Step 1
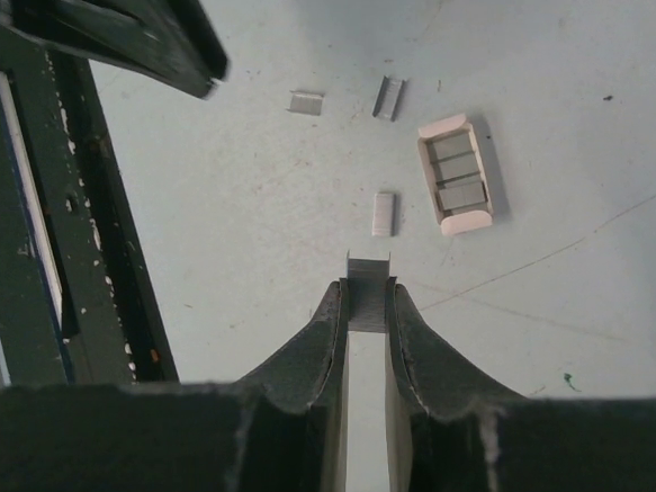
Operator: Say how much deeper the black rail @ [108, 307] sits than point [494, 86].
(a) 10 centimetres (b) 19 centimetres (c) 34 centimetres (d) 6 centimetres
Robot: (a) 10 centimetres
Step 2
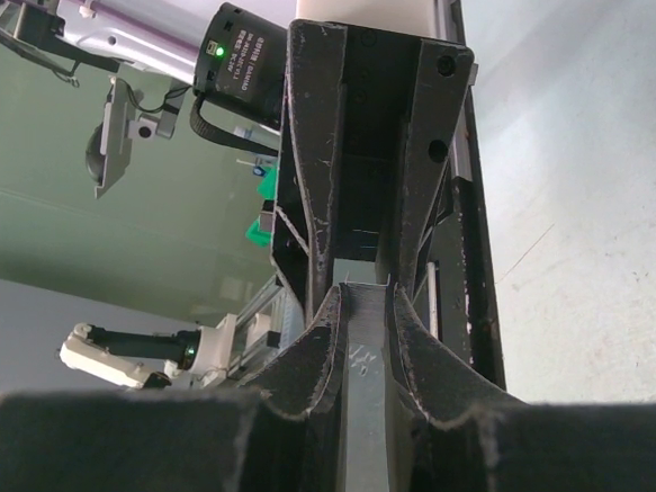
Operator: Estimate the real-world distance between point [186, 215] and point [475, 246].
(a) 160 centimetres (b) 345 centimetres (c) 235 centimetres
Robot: (a) 160 centimetres
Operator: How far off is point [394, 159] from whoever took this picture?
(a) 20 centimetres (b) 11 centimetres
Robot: (a) 20 centimetres
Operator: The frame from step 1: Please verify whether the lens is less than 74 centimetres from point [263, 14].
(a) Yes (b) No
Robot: (a) Yes
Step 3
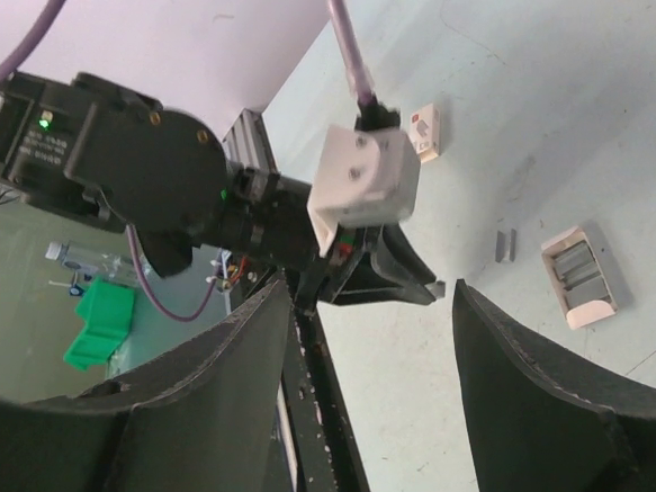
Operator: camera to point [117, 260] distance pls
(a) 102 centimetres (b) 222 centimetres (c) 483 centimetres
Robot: (a) 102 centimetres
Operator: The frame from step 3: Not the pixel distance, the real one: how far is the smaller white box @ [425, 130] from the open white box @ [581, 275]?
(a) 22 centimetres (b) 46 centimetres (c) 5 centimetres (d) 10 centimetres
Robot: (a) 22 centimetres
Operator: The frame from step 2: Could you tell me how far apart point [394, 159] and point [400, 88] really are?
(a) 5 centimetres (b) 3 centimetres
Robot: (b) 3 centimetres
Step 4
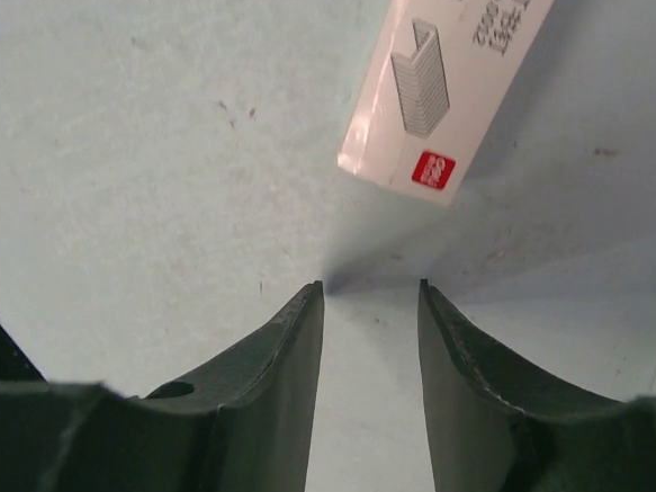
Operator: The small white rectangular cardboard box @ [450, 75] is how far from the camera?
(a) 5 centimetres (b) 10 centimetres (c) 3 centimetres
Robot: (b) 10 centimetres
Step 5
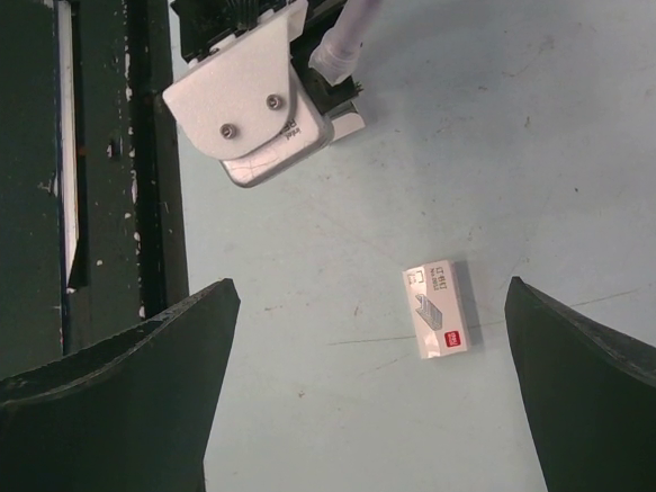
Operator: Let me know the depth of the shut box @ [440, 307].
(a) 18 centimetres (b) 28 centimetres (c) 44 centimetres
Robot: (b) 28 centimetres
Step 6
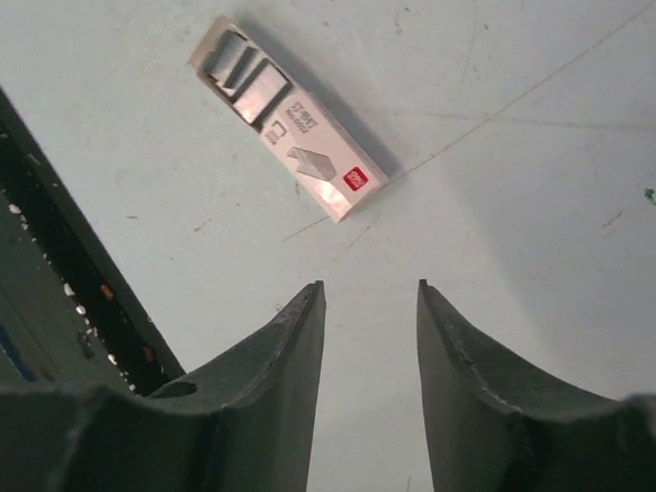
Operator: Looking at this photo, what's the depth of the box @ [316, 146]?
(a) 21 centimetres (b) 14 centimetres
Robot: (a) 21 centimetres
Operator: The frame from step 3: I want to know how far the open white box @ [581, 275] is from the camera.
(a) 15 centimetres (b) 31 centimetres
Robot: (b) 31 centimetres
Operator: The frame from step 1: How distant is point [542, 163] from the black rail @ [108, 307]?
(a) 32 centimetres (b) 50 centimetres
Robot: (a) 32 centimetres
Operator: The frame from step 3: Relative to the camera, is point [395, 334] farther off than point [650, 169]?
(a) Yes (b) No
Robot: (a) Yes
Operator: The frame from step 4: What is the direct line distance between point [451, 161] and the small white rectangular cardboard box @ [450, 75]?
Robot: 2 centimetres.
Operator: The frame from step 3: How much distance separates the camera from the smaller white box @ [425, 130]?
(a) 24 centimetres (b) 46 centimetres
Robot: (b) 46 centimetres
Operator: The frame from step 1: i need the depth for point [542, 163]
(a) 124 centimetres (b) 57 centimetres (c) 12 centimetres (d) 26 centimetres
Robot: (d) 26 centimetres
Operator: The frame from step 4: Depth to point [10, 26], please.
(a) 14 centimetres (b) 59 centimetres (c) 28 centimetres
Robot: (a) 14 centimetres
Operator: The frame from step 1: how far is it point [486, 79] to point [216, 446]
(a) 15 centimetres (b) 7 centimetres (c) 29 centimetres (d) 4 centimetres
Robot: (c) 29 centimetres
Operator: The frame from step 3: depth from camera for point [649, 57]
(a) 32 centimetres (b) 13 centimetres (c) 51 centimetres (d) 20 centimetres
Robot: (a) 32 centimetres
